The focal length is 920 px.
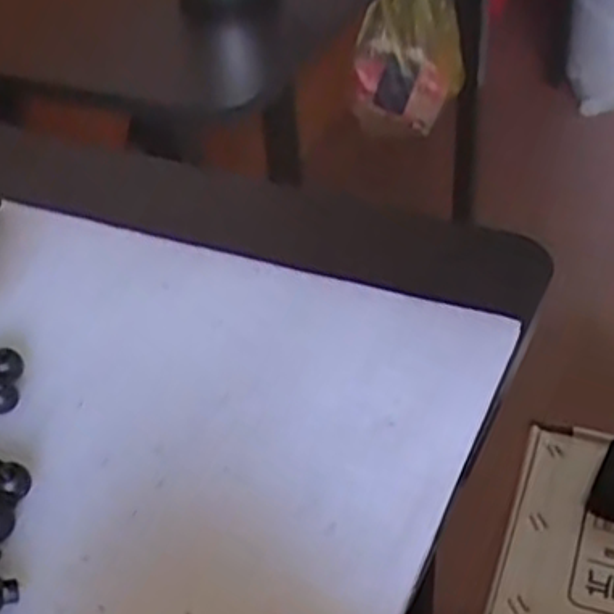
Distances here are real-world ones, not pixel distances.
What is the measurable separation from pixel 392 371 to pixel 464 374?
0.033 metres

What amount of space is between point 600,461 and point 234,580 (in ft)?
1.677

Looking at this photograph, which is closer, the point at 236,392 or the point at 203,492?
the point at 203,492

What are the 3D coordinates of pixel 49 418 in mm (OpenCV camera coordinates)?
(-114, 50, 408)

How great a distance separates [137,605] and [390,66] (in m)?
1.041

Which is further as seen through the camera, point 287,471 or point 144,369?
point 144,369

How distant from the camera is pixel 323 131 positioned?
129.8cm

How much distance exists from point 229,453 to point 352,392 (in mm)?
64

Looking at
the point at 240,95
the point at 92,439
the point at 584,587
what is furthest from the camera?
the point at 240,95

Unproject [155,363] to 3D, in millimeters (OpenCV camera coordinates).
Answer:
(-73, 27, 441)

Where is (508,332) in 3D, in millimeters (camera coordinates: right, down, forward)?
(96, 12, 431)

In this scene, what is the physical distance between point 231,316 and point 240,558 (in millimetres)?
144

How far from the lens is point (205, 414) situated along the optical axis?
408 mm

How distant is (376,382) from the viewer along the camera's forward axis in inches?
16.28

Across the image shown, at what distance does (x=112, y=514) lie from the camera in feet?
1.194

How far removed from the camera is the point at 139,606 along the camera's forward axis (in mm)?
328

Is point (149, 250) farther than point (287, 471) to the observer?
Yes

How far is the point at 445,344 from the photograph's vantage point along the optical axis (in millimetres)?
424

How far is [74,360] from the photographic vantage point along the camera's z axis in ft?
1.426

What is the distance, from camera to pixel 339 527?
35.5 centimetres

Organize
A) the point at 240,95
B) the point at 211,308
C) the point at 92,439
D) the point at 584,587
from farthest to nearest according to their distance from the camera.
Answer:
the point at 240,95
the point at 584,587
the point at 211,308
the point at 92,439

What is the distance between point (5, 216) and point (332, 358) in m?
0.216

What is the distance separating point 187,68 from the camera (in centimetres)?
82.6
